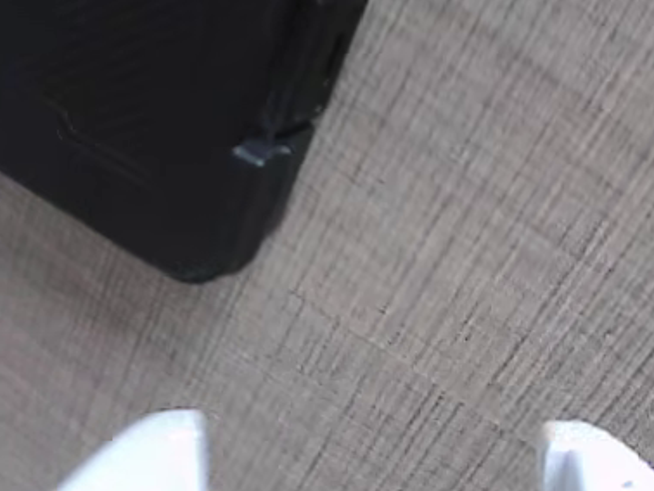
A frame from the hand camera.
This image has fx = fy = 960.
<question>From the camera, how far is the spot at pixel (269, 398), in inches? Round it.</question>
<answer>Around 7in.</answer>
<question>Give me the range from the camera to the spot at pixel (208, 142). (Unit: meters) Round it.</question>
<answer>It's 0.14m away.</answer>
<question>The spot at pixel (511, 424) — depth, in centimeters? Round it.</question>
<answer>Maybe 16cm.</answer>
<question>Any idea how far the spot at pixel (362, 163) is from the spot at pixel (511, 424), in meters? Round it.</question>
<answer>Roughly 0.05m in a straight line.</answer>
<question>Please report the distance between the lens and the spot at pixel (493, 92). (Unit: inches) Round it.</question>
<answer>Roughly 5in from the viewpoint.</answer>
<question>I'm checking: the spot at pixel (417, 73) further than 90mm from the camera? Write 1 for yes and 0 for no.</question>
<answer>1</answer>
